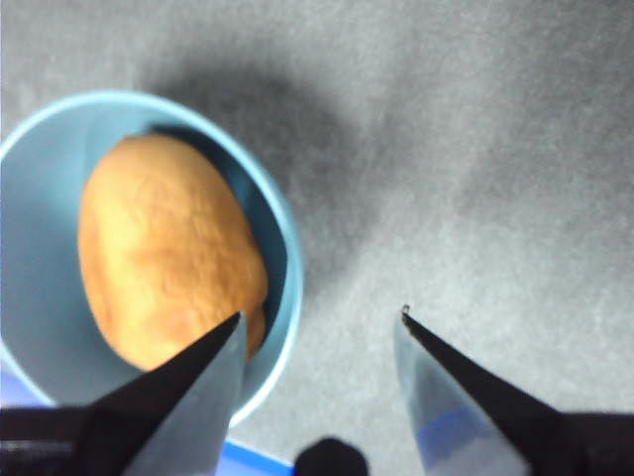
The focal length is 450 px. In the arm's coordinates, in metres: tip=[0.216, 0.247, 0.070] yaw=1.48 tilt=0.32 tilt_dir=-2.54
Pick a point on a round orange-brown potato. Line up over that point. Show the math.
Round orange-brown potato: at (170, 258)
Where the gripper would land: (354, 276)
Gap right in the image ≈ -0.055 m
Gap up in the image ≈ 0.015 m
Image right, in the arm's axes = (cos(yaw), sin(yaw)) = (cos(1.48), sin(1.48)) = (0.091, 0.996)
Image up, in the arm's axes = (-sin(yaw), cos(yaw)) = (-0.996, 0.091)
Move = gap right × image right + gap up × image up = -0.055 × (0.091, 0.996) + 0.015 × (-0.996, 0.091) = (-0.020, -0.053) m
Target = tip + move = (0.216, 0.247) + (-0.020, -0.053) = (0.196, 0.194) m
Distance to move = √((-0.020)² + (-0.053)²) = 0.057 m
Lined up before the move (within 0.02 m)? 0.057 ≥ 0.02, so no
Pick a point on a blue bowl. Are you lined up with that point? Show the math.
Blue bowl: at (53, 347)
Where the gripper would land: (354, 276)
Gap right in the image ≈ -0.114 m
Gap up in the image ≈ -0.026 m
Image right, in the arm's axes = (cos(yaw), sin(yaw)) = (cos(1.48), sin(1.48)) = (0.091, 0.996)
Image up, in the arm's axes = (-sin(yaw), cos(yaw)) = (-0.996, 0.091)
Move = gap right × image right + gap up × image up = -0.114 × (0.091, 0.996) + (-0.026) × (-0.996, 0.091) = (0.016, -0.116) m
Target = tip + move = (0.216, 0.247) + (0.016, -0.116) = (0.232, 0.131) m
Distance to move = √(0.016² + (-0.116)²) = 0.117 m
Lined up (within 0.02 m)? 0.117 ≥ 0.02, so no
